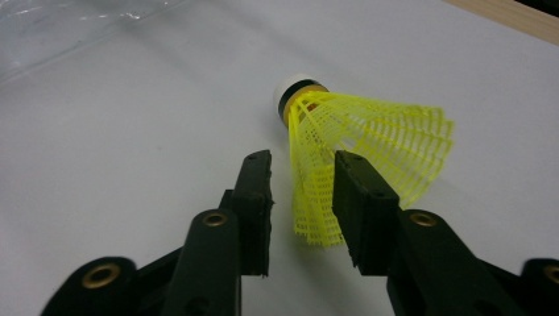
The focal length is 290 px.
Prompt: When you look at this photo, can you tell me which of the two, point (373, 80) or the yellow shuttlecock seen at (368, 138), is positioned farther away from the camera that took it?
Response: point (373, 80)

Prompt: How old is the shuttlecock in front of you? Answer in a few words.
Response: Can't tell from the photo.

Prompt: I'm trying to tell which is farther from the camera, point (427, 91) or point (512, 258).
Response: point (427, 91)

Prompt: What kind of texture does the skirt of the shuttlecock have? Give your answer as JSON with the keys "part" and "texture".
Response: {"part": "skirt", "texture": "open mesh"}

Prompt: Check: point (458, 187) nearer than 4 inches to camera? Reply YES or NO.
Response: NO

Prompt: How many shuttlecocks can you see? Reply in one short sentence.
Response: I can see one shuttlecock.

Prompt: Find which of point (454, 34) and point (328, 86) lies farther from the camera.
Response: point (454, 34)

